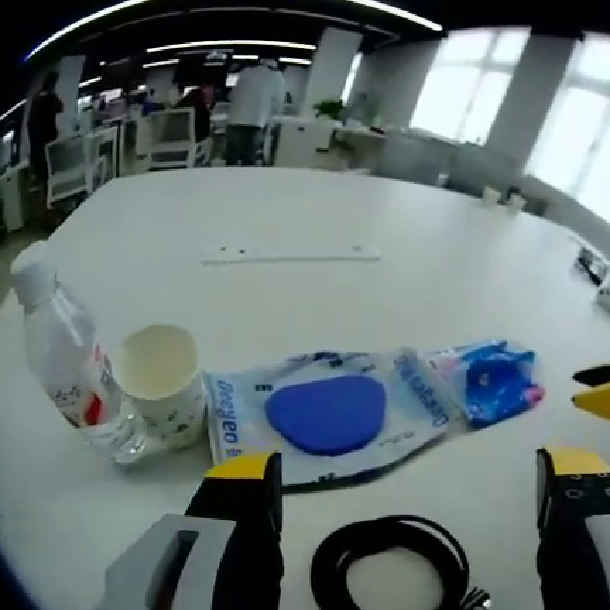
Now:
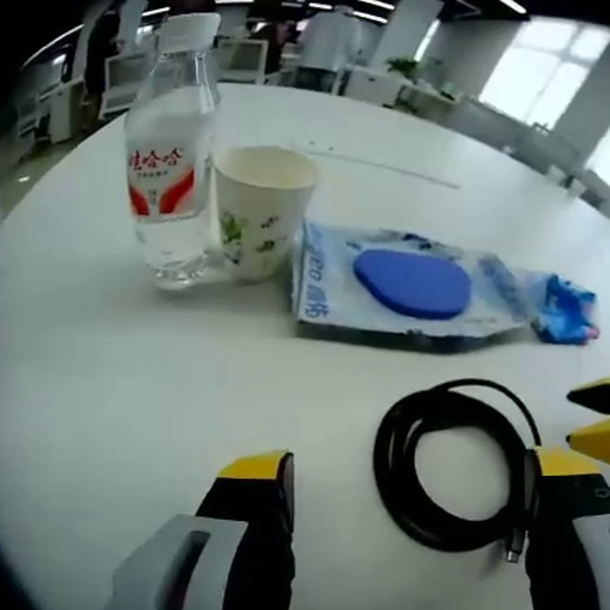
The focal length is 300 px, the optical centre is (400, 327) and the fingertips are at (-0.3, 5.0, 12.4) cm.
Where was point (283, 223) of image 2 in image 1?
[183, 411]
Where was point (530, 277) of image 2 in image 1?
[452, 364]
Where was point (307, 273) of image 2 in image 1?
[222, 439]
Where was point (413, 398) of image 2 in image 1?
[338, 532]
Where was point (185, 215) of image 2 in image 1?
[108, 421]
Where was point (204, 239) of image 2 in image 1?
[132, 422]
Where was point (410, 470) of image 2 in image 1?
[343, 593]
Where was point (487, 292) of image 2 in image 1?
[405, 400]
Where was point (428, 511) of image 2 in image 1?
out of view
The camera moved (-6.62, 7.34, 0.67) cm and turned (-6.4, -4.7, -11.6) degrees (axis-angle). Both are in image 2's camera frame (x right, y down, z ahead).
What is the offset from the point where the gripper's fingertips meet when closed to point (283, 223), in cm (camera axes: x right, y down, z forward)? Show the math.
Match in image 1: (183, 411)
Lens distortion: too large to triangulate
Estimated depth: about 16.7 cm
Right of the camera: about -7.2 cm
Down from the camera: about -6.4 cm
From the fingertips = (right, down, depth) - fingertips = (-7.2, -6.4, 16.7) - (-0.3, 5.0, 12.4) = (-6.9, -11.4, 4.3) cm
Would closing now pinch that exact spot? no
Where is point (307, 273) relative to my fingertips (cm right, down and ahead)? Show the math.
Match in image 1: (222, 439)
Lens distortion: too large to triangulate
Estimated depth: about 19.7 cm
Right of the camera: about -6.4 cm
Down from the camera: about -3.8 cm
From the fingertips = (right, down, depth) - fingertips = (-6.4, -3.8, 19.7) - (-0.3, 5.0, 12.4) = (-6.1, -8.8, 7.3) cm
Would closing now pinch that exact spot? no
